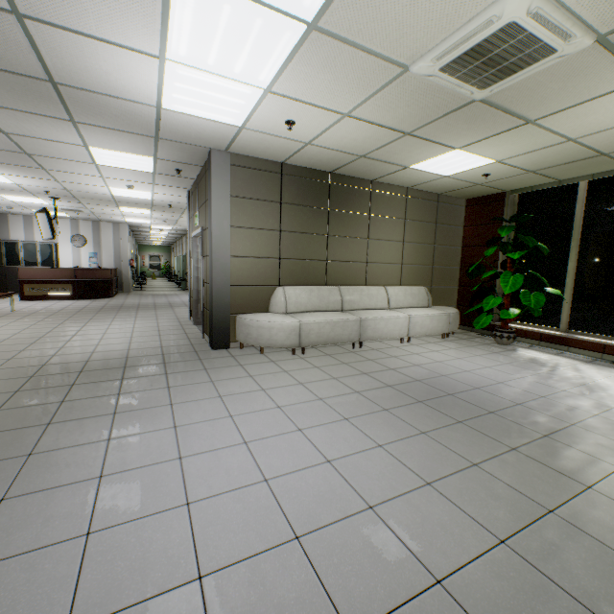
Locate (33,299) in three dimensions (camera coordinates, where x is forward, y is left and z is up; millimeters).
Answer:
(10805, 9640, 253)

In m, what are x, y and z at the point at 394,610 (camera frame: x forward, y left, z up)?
(1.32, -0.38, -1.30)

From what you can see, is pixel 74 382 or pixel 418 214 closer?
pixel 74 382

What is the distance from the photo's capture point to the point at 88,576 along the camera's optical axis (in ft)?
4.67

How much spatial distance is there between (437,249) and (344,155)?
3.74m

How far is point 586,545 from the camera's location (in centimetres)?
167

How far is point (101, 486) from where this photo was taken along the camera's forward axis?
1.99 metres

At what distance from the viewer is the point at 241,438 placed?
2594 millimetres

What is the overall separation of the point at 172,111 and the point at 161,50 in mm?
1139

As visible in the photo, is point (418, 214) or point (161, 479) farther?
point (418, 214)

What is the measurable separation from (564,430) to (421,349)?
2890 millimetres

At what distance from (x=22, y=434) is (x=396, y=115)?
16.2ft

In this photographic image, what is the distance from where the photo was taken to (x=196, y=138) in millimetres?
4520

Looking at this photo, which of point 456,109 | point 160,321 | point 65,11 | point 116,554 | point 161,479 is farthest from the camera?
point 160,321

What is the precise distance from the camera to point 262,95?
11.0 ft

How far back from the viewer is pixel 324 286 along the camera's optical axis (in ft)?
20.0

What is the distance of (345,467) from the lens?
7.41ft

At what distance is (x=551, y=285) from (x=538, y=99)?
14.3 feet

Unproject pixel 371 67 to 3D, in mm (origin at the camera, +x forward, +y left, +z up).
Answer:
(2816, -594, 2196)

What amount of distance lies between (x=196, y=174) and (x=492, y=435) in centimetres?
656

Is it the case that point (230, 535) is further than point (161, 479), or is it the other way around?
point (161, 479)

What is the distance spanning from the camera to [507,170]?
5473 millimetres

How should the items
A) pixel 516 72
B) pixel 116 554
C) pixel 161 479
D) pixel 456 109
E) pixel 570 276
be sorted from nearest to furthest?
pixel 116 554, pixel 161 479, pixel 516 72, pixel 456 109, pixel 570 276
